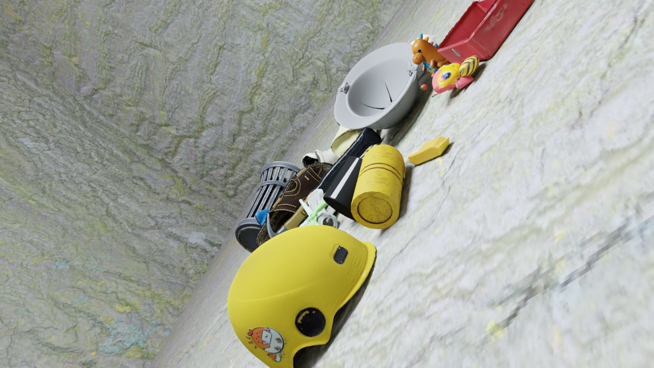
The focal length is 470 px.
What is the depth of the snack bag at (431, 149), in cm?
70.6
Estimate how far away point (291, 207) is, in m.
1.063
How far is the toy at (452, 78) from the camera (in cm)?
78.4
